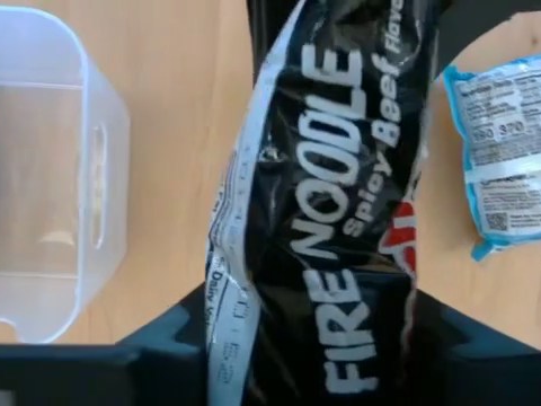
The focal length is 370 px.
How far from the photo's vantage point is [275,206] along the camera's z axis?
5.5 centimetres

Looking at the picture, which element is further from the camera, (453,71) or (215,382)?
(453,71)

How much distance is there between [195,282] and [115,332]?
0.195 ft

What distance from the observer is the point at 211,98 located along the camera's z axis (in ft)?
0.750

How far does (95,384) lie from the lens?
0.035 m

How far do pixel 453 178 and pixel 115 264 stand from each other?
226mm

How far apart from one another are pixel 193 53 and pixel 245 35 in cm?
3.4

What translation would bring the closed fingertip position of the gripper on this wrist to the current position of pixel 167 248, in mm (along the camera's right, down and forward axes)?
(-73, 9, 120)

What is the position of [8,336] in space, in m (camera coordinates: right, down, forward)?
(-0.164, 0.084, 0.222)

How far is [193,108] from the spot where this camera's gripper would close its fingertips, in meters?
0.153

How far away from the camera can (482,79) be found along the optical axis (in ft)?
0.715

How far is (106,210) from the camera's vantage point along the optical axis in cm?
22.5

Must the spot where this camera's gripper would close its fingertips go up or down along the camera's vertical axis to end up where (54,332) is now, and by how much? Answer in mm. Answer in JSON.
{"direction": "down", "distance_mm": 61}

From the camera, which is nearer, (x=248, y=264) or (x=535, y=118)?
(x=248, y=264)

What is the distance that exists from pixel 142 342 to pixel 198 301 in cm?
1.9

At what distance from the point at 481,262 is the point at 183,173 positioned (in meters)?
0.207

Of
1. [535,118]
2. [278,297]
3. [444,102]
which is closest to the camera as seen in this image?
[278,297]

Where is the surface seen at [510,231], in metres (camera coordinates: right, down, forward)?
(0.142, 0.017, 0.218)

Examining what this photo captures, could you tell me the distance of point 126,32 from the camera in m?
0.223

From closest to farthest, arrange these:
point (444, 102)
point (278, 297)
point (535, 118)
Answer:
1. point (278, 297)
2. point (535, 118)
3. point (444, 102)

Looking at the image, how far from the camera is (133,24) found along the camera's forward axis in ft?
0.732

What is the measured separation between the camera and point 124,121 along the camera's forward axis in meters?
0.225

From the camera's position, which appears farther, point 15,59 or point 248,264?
point 15,59

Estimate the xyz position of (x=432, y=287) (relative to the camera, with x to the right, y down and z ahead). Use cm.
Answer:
(10.8, 5.6, 24.5)

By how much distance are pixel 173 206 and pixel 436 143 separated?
176 mm

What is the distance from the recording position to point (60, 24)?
0.218 meters

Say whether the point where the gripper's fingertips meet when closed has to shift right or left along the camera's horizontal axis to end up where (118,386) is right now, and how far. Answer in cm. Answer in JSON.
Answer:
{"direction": "left", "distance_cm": 2.3}
